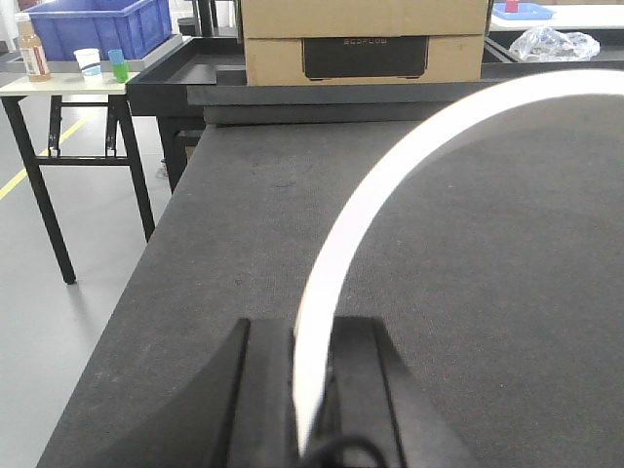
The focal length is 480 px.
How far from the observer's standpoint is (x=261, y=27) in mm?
940

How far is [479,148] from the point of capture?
34.08 inches

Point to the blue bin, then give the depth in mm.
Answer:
(98, 23), 1559 mm

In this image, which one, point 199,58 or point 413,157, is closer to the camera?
point 413,157

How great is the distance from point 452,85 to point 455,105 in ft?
2.954

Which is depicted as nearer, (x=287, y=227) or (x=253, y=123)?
(x=287, y=227)

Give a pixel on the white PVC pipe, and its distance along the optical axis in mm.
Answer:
(370, 195), 107 mm

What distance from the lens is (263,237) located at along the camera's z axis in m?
0.640

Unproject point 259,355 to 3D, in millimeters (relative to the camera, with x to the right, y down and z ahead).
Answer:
(-8, 27, 91)

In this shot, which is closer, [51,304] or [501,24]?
[51,304]

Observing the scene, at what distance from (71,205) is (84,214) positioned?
14.4cm

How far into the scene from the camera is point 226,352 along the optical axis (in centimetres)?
9.3

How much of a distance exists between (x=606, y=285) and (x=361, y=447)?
0.566 m

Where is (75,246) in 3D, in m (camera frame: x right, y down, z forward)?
(-0.986, 0.148, 2.120)

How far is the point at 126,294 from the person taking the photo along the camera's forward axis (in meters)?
0.556

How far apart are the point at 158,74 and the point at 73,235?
0.984m

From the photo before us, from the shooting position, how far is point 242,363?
8.9 cm

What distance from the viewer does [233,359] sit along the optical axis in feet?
0.295

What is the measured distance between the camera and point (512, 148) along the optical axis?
861 mm
